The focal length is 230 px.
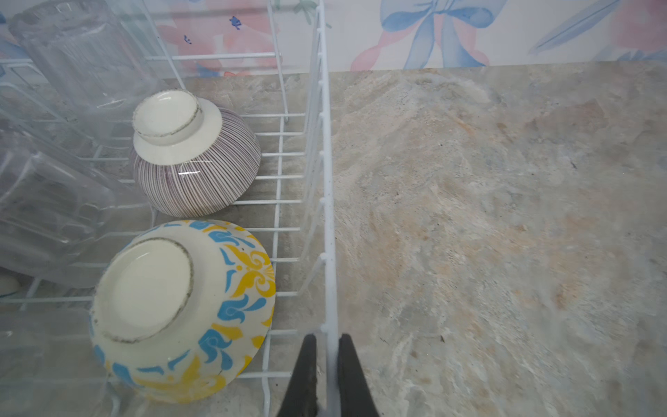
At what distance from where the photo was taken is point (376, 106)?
29.3 centimetres

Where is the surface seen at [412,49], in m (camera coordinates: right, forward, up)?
(0.110, 0.304, 0.201)

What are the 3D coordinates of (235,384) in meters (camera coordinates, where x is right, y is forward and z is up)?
(-0.070, 0.177, -0.121)

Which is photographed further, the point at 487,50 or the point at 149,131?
the point at 487,50

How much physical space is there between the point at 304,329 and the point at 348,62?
310 millimetres

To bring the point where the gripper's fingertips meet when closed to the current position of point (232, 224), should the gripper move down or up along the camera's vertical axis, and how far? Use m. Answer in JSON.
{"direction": "up", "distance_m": 0.043}

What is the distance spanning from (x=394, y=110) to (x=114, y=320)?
308 millimetres

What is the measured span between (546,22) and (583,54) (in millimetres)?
86

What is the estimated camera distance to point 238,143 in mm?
192

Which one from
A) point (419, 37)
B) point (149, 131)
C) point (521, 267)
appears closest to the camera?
point (149, 131)

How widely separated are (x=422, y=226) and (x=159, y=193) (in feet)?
0.75

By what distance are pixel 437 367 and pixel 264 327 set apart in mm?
135

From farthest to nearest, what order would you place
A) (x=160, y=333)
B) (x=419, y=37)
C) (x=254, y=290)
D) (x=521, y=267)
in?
(x=419, y=37) > (x=521, y=267) > (x=254, y=290) > (x=160, y=333)

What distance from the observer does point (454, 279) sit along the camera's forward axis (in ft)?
0.67

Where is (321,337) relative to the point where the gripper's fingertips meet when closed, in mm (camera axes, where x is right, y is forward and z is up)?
(-5, 93, -42)

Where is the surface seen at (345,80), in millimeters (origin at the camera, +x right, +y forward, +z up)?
(24, 314, 169)

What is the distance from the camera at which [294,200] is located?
239 mm

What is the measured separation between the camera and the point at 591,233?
0.22 m

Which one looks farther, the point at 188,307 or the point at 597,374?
the point at 597,374

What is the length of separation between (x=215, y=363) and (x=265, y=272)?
54mm

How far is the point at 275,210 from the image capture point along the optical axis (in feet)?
0.77

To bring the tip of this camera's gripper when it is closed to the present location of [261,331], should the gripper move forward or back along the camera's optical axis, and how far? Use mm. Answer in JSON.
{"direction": "forward", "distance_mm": 51}

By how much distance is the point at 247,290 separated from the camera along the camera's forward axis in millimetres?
142

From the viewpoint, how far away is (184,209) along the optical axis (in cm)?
18.6

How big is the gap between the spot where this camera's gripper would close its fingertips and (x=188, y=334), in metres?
0.07

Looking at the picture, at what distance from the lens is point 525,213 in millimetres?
230

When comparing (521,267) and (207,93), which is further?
(207,93)
